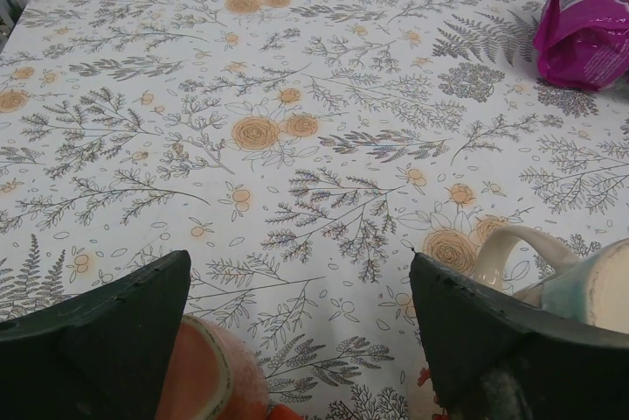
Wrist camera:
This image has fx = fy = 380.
- Viewing the camera frame through a mirror by mistake, on which side of the gripper would the mug located at column 620, row 293 seem to be, left or right?
1) right 2) left
- 2
- To get the mug located at column 620, row 293 closer to the gripper, should someone slide it right or left in the camera image?
1) left 2) right
- 1
- Looking from the bottom of the picture upward, is the peach cup located at column 214, row 372 seen earlier than the mug located at column 620, row 293?
1) yes 2) no
- 1
